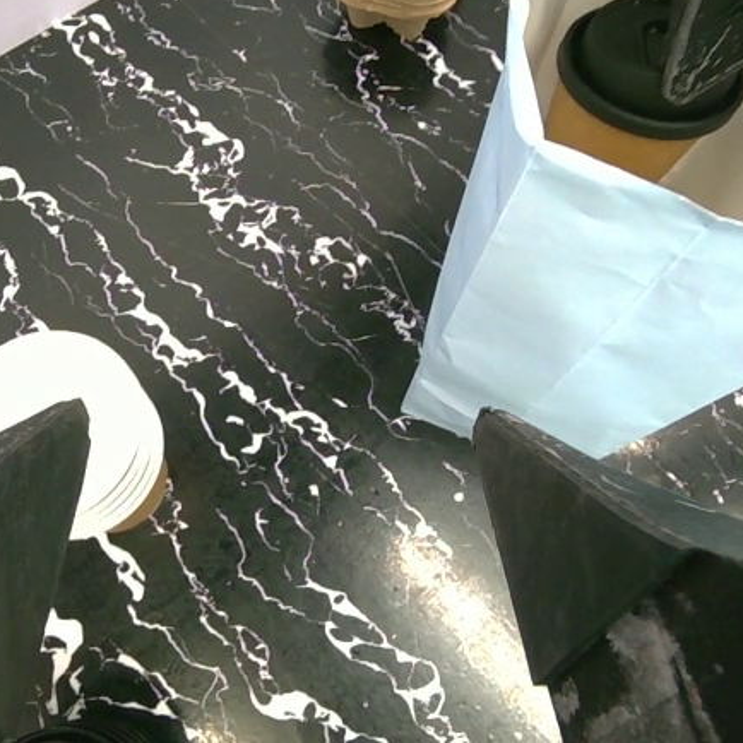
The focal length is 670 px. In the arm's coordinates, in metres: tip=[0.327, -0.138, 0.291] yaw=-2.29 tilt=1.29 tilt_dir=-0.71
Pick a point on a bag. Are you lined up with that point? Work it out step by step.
Bag: at (605, 305)
Spot straight below the gripper: (295, 562)
Offset right in the picture: about 0.110 m
Offset up in the picture: about 0.064 m
Picture right, in the arm's axes = (cos(yaw), sin(yaw)) = (cos(-2.29), sin(-2.29)) = (-0.659, -0.752)
Picture up, in the arm's axes = (-sin(yaw), cos(yaw)) = (0.752, -0.659)
Move = offset right * picture right + offset up * picture up = 0.110 * (-0.659, -0.752) + 0.064 * (0.752, -0.659) = (-0.024, -0.125) m
Target = tip + move = (0.327, -0.138) + (-0.024, -0.125) = (0.303, -0.263) m
Distance to move = sqrt((-0.024)^2 + (-0.125)^2) = 0.127 m
Lined up (within 0.02 m)? 0.127 >= 0.02, so no
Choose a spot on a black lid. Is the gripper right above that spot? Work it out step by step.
Black lid: at (612, 53)
Spot straight below the gripper: (295, 562)
Offset right in the picture: about 0.148 m
Offset up in the picture: about 0.208 m
Picture right, in the arm's axes = (cos(yaw), sin(yaw)) = (cos(-2.29), sin(-2.29)) = (-0.659, -0.752)
Picture up, in the arm's axes = (-sin(yaw), cos(yaw)) = (0.752, -0.659)
Move = offset right * picture right + offset up * picture up = 0.148 * (-0.659, -0.752) + 0.208 * (0.752, -0.659) = (0.059, -0.248) m
Target = tip + move = (0.327, -0.138) + (0.059, -0.248) = (0.386, -0.386) m
Distance to move = sqrt(0.059^2 + (-0.248)^2) = 0.255 m
Lined up (within 0.02 m)? 0.255 >= 0.02, so no
